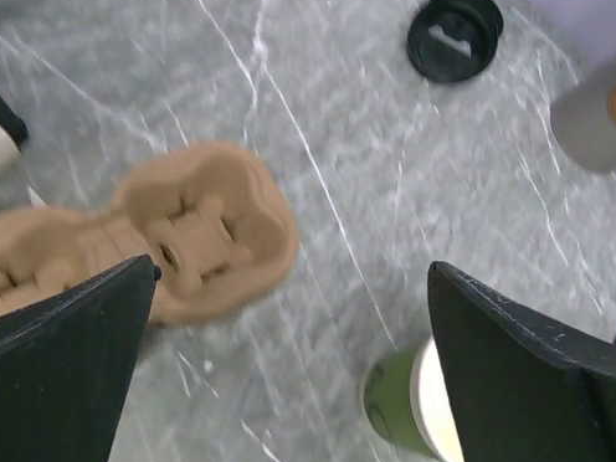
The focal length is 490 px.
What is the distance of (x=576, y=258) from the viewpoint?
48.6 centimetres

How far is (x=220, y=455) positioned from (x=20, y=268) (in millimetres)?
171

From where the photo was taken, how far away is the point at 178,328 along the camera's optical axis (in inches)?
13.35

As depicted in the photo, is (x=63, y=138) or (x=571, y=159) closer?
(x=63, y=138)

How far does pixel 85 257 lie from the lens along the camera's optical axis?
0.274 metres

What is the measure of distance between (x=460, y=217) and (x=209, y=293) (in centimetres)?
26.2

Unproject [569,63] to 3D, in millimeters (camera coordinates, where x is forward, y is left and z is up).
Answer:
(590, -324, 207)

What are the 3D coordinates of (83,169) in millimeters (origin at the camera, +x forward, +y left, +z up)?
(352, 164, 45)

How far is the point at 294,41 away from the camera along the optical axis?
17.99 inches

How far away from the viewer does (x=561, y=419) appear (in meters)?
0.072

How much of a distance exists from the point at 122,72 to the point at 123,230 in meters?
0.170

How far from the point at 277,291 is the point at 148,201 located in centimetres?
11.9

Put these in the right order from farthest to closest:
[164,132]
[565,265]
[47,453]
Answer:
[565,265] → [164,132] → [47,453]

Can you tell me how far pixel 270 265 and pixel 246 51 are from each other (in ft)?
0.746

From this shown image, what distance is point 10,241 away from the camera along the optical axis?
10.27 inches

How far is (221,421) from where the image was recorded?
1.081 feet

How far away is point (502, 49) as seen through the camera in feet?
1.826

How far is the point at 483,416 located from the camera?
10.3 centimetres

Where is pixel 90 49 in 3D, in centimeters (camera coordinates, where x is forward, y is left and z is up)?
(38.4, 17.6, 14.7)

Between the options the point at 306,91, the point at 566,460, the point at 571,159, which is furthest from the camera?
the point at 571,159

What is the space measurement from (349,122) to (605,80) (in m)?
0.272

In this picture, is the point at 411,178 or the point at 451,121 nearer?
the point at 411,178

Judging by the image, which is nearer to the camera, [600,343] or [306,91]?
[600,343]
